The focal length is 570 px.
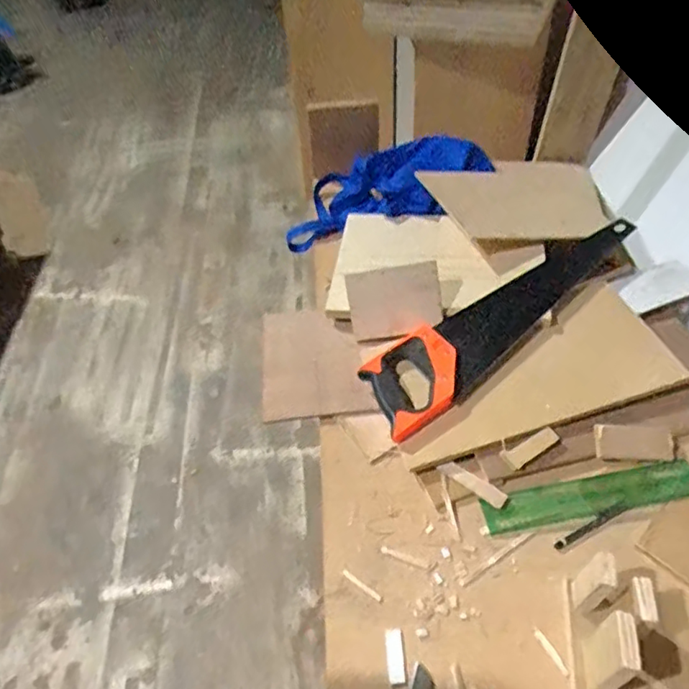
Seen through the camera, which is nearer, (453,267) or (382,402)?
(382,402)

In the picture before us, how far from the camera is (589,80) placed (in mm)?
1028

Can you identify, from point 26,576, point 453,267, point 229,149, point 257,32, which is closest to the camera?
point 453,267

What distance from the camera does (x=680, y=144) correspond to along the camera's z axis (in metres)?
1.282

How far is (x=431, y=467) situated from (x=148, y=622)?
0.989 meters

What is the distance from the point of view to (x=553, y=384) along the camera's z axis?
0.756m

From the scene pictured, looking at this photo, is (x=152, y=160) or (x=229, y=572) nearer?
(x=229, y=572)

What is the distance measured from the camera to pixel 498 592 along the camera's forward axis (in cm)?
61.5

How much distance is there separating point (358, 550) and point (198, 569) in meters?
0.920

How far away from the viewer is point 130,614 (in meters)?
1.356

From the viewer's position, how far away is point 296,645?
4.277 feet

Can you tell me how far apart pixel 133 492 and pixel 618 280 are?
1.317 metres

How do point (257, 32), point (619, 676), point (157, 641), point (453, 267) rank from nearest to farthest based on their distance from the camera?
point (619, 676) < point (453, 267) < point (157, 641) < point (257, 32)

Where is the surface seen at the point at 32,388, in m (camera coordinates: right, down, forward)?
(-0.950, 0.133, 1.748)

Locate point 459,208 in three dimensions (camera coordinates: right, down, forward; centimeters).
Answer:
(18.0, -21.3, 90.2)

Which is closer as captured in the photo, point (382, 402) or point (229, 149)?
point (382, 402)

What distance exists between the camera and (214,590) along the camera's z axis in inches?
54.48

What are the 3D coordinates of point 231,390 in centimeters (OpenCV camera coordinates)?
(-33.7, 13.7, 171.8)

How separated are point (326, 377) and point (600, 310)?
397 millimetres

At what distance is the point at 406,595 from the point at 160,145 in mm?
1971

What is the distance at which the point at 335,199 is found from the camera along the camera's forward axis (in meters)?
0.987

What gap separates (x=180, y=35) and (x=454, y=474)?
5.313 feet

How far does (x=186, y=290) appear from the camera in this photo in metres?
1.897
